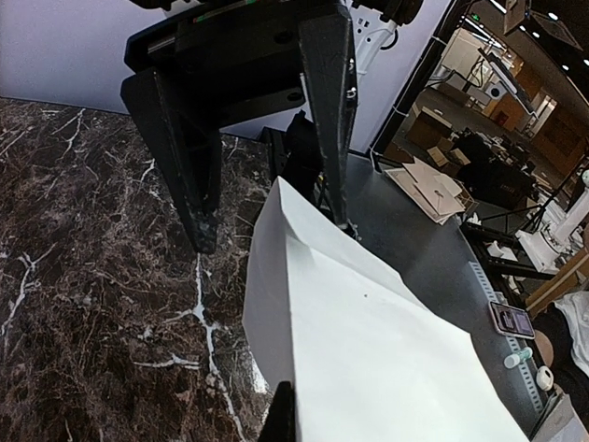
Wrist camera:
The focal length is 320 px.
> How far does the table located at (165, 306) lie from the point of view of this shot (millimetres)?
The table located at (165, 306) sits about 340 mm away.
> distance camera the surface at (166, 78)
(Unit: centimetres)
Maybe 12.3 cm.
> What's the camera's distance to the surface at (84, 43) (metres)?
0.505 m from the camera.
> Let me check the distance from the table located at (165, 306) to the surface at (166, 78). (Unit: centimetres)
I get 28.4 cm.
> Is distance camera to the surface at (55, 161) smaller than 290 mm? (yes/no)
No
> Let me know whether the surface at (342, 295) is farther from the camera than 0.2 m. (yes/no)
No
